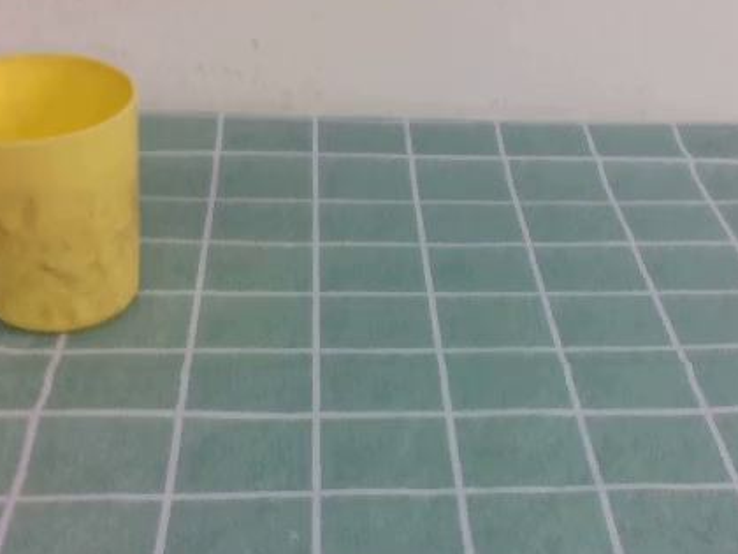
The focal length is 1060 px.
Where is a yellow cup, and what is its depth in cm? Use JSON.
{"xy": [30, 192], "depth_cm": 36.9}
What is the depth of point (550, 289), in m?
0.475
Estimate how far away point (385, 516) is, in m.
0.358
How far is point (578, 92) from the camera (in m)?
0.607
